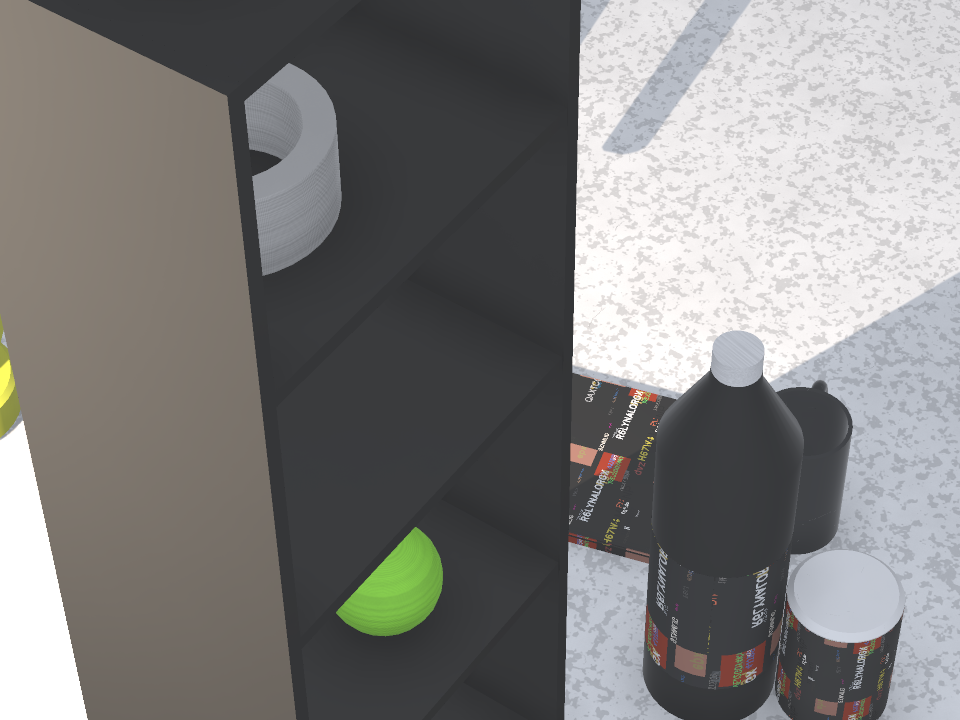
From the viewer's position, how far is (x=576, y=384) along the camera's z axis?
72.43 inches

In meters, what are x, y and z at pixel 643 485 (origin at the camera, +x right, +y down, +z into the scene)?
(0.115, 0.088, 1.773)

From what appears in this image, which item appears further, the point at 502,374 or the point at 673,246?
the point at 673,246

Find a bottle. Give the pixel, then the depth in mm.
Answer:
(721, 538), 1504 mm

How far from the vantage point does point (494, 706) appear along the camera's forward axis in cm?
164.5

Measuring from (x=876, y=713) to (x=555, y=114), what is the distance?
1.879 ft

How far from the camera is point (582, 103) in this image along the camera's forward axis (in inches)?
81.37

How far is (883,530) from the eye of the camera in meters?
1.755

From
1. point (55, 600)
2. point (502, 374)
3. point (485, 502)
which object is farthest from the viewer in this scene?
point (55, 600)

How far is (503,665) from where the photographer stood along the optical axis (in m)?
1.613

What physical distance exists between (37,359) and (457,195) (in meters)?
0.215

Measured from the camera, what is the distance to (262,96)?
3.906 feet

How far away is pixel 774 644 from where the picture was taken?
63.59 inches

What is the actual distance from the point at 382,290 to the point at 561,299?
0.663 ft

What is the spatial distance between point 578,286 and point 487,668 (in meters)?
0.396

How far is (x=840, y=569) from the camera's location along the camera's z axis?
1.592m

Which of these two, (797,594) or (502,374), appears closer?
(502,374)

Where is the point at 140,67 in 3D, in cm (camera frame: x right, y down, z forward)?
(-13.4, -11.6, 99.7)
